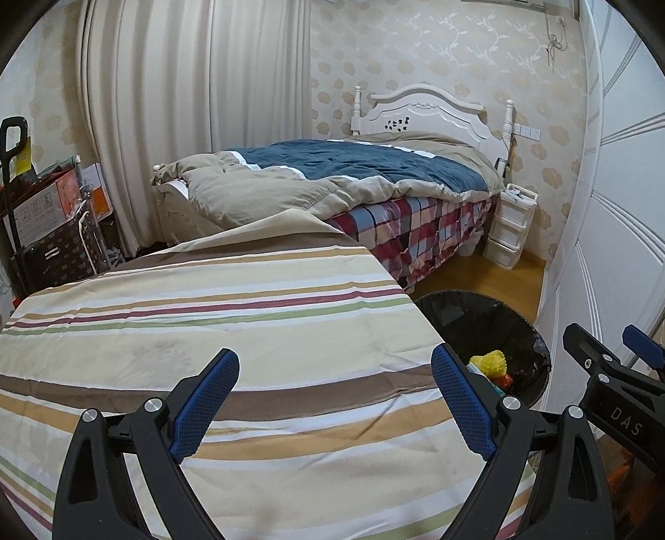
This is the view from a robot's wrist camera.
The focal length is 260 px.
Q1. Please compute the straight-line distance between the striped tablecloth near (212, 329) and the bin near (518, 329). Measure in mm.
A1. 497

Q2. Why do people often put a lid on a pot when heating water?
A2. A lid keeps heat in, so the water boils sooner.

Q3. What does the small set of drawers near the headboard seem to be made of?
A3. It seems to be made of white plastic.

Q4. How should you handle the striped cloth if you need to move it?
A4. Pinch it gently by an edge and lift slowly so that it doesn't snag or drag.

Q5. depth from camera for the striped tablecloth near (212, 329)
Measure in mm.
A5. 261

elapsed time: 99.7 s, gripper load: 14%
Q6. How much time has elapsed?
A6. 99.7 s

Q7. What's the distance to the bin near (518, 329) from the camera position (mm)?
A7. 387

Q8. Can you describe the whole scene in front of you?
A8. I'm looking at a bedroom with patterned wallpaper and a long pale curtain. A bed with a white headboard stands at the back, and a striped cloth covers the surface in front of me. There are bags and other items piled on the left, and a dark bin with some things in it on the right.

